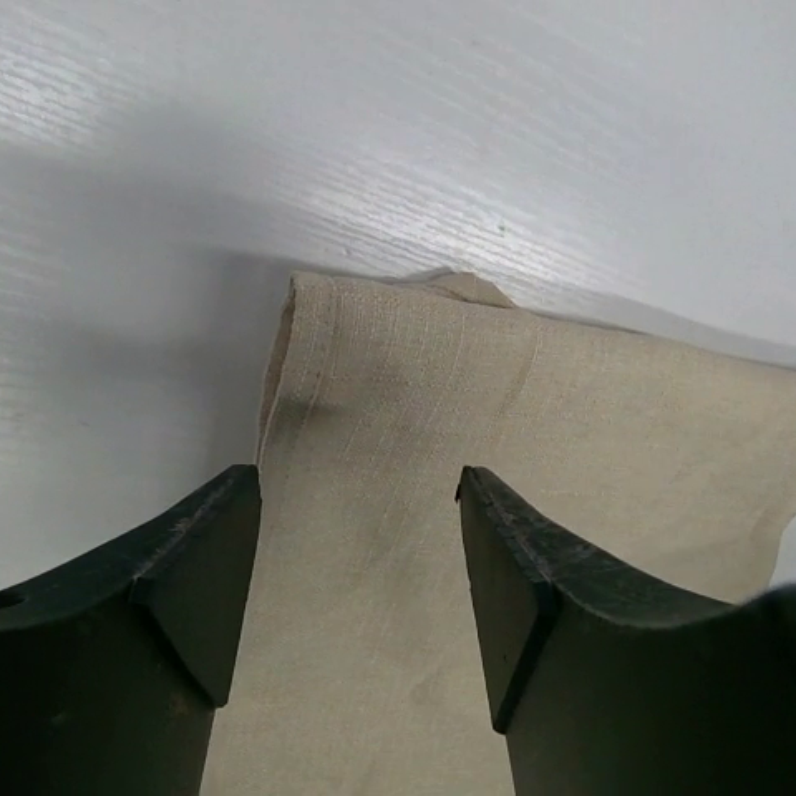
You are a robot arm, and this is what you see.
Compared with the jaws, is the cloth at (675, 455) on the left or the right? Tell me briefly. From what I can see, right.
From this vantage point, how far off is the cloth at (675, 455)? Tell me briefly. Its depth is about 23.4 cm.
